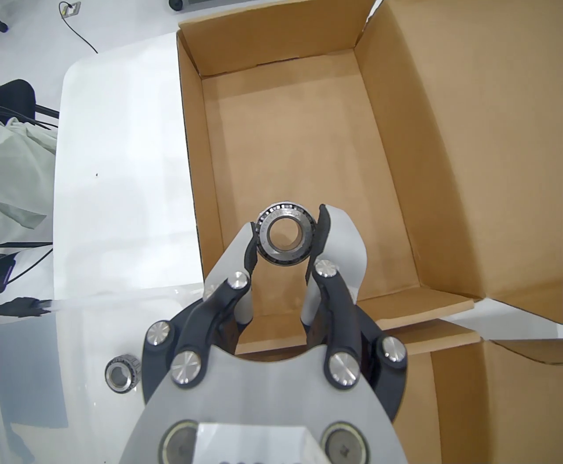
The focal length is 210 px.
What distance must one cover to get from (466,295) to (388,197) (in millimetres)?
115

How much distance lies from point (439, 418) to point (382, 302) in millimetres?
146

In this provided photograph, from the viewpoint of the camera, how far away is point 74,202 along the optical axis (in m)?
0.257

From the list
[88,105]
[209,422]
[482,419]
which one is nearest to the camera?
[209,422]

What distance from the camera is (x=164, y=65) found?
278 millimetres

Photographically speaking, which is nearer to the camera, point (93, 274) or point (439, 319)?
point (439, 319)

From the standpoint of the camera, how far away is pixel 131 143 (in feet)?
0.865

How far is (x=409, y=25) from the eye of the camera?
0.599ft

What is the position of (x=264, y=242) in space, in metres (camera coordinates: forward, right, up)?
(0.129, -0.007, -0.013)

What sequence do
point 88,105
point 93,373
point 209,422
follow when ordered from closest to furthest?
point 209,422
point 93,373
point 88,105

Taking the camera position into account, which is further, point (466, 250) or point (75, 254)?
point (75, 254)

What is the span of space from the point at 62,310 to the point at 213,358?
30.4cm

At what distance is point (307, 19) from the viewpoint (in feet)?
0.703

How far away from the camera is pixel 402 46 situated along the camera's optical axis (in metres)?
0.186

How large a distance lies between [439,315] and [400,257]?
0.247ft

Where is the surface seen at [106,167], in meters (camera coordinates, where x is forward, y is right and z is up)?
(0.261, -0.215, 0.069)

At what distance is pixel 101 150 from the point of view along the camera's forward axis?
265 millimetres

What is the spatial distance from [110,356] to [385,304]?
0.301 metres

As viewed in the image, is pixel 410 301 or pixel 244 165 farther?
pixel 244 165

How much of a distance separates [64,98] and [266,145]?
1.017ft

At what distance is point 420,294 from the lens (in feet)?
0.636

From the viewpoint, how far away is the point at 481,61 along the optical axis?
16.0cm

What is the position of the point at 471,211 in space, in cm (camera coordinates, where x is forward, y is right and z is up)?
(15.7, 15.6, 0.8)
